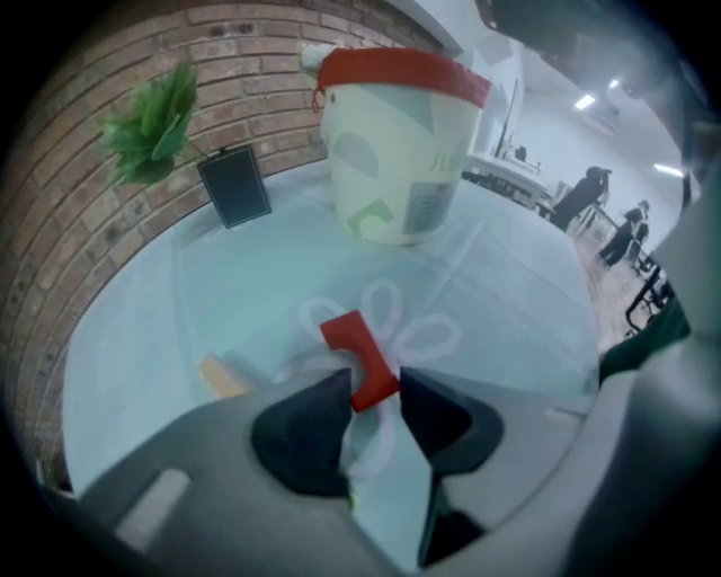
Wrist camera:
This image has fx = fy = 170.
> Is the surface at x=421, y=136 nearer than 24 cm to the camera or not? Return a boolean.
True
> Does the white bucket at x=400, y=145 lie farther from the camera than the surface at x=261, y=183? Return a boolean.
False
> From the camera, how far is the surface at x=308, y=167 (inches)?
About 18.5 in.
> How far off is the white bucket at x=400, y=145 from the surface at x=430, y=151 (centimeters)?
About 3.0 cm.
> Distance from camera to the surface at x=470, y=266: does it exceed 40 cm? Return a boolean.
False
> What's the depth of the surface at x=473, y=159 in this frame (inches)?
About 34.9 in.
